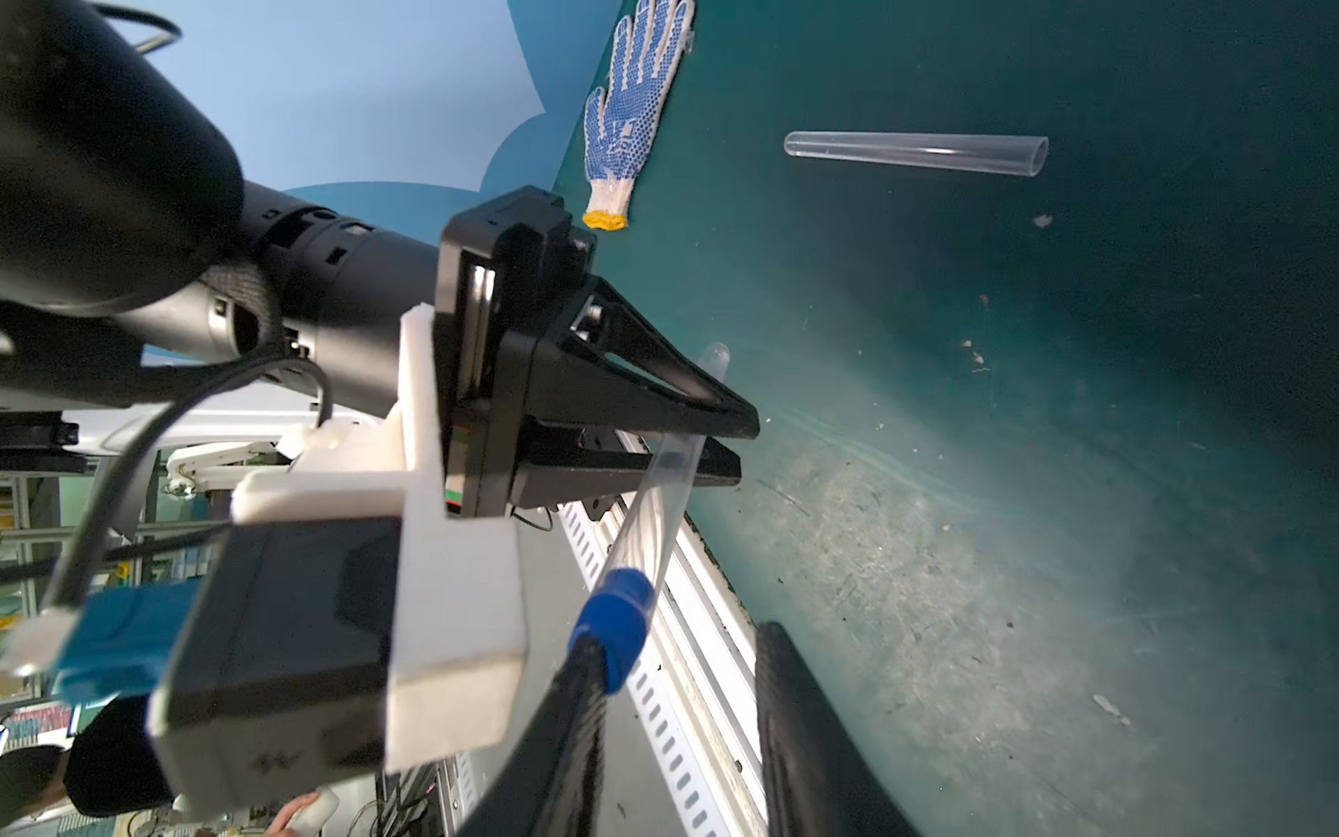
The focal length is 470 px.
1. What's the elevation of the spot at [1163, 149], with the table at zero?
0.0 inches.
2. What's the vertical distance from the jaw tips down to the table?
7.4 inches.
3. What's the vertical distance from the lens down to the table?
10.2 inches.
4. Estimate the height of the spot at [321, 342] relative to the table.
9.5 inches.
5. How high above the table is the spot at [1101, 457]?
0.0 inches.
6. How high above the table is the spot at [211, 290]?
10.6 inches.
